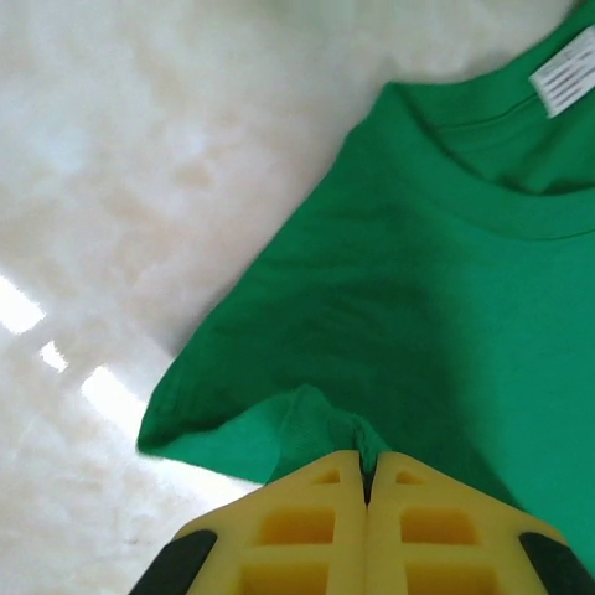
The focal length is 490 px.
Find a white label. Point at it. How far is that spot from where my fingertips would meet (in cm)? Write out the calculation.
Where the fingertips would meet: at (367, 479), depth ≈ 9.4 cm
White label: at (583, 65), depth ≈ 20.3 cm
Forward = object depth - fingertip depth = 20.3 - 9.4 = 10.9 cm
Right of the fingertips ≈ 9.1 cm
Down from the fingertips ≈ -13.3 cm
Straight-line distance = √(forward² + right² + down²) = √(10.9² + 9.1² + (-13.3)²) = 19.5 cm
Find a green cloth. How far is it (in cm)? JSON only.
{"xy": [511, 296], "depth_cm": 22.6}
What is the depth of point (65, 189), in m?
0.17
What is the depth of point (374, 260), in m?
0.21
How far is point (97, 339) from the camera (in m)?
0.19
